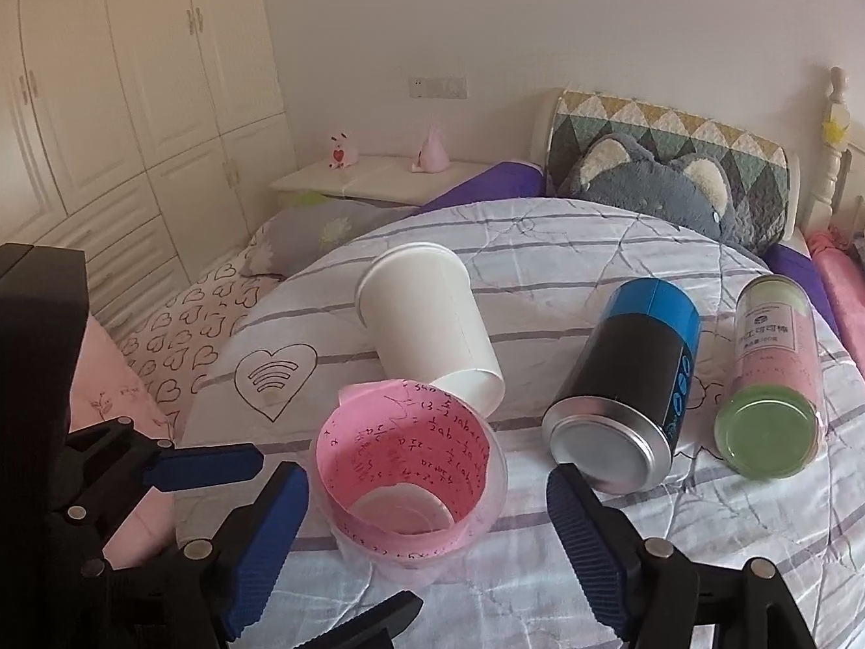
### If you cut the photo vertically between the white paper cup at [416, 304] and the blue-and-black can at [615, 415], would the blue-and-black can at [615, 415] be on the right-hand piece?
Yes

### In a horizontally flipped copy of this photo, which side would the white paper cup at [416, 304] be on compared with the blue-and-black can at [615, 415], right or left?
Right

